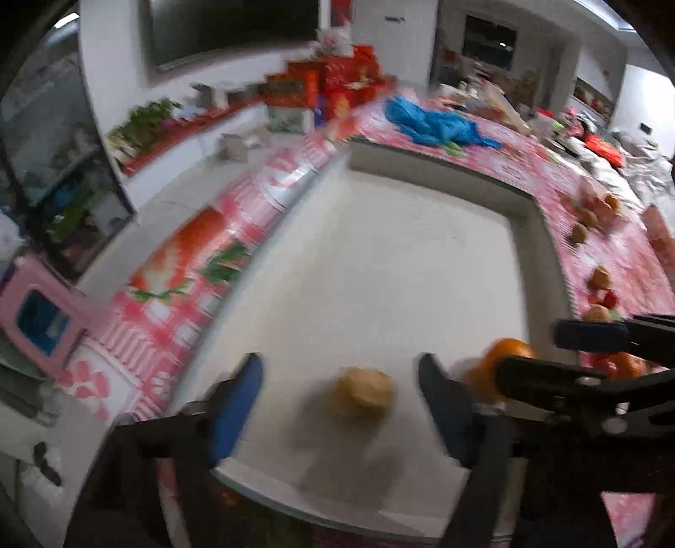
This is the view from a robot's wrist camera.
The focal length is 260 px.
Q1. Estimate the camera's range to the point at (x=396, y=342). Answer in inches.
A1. 5.8 inches

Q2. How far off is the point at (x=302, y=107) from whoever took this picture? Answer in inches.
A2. 57.1 inches

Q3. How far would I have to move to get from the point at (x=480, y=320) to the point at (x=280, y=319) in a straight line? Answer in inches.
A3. 5.2 inches

